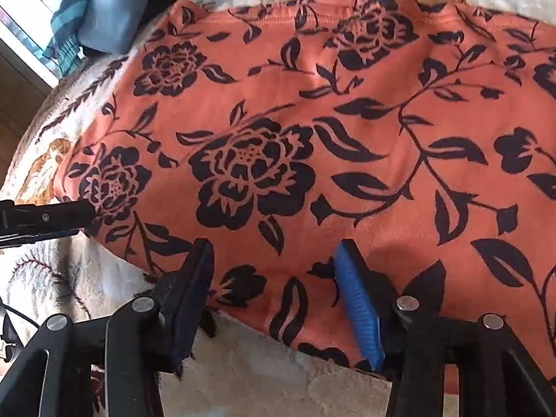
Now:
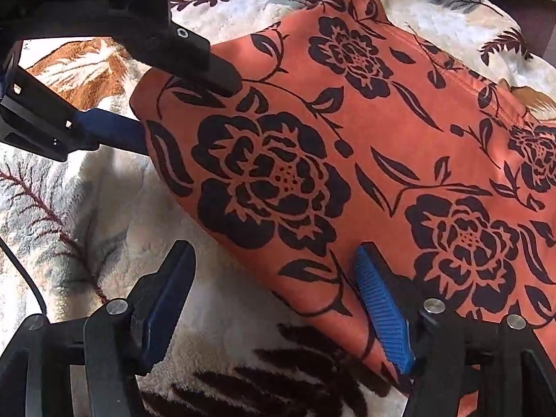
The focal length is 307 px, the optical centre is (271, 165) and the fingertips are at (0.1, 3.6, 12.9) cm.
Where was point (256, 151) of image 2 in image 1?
[100, 184]
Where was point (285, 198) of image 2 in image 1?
[116, 199]
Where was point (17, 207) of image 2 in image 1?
[36, 274]
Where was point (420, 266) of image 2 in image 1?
[203, 196]
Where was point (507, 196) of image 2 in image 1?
[322, 95]
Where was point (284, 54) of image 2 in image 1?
[117, 106]
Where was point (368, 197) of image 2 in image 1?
[164, 169]
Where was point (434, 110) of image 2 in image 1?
[240, 65]
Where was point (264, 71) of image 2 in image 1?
[106, 128]
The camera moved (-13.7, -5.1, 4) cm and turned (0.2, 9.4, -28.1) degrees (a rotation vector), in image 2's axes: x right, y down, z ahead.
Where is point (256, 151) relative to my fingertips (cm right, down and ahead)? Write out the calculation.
Match in image 1: (100, 184)
Lens distortion: too large to triangulate
Depth by eye: about 14.2 cm
Right of the camera = (x - centre x) * depth / focal length = (256 - 271) * 14.2 / 307 = -0.7 cm
Down from the camera = (y - centre y) * depth / focal length = (151 - 165) * 14.2 / 307 = -0.6 cm
From the fingertips = (right, down, depth) - fingertips = (-0.7, -0.6, 14.2) - (0.1, 3.6, 12.9) = (-0.8, -4.2, 1.3) cm
Between the fingers? no
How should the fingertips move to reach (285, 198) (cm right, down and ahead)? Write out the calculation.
Match in image 1: (116, 199)
Lens distortion: too large to triangulate
Depth by eye: about 13.3 cm
Right of the camera = (x - centre x) * depth / focal length = (285 - 271) * 13.3 / 307 = 0.6 cm
Down from the camera = (y - centre y) * depth / focal length = (198 - 165) * 13.3 / 307 = 1.4 cm
From the fingertips = (right, down, depth) - fingertips = (0.6, 1.4, 13.3) - (0.1, 3.6, 12.9) = (0.5, -2.2, 0.4) cm
Between the fingers? no
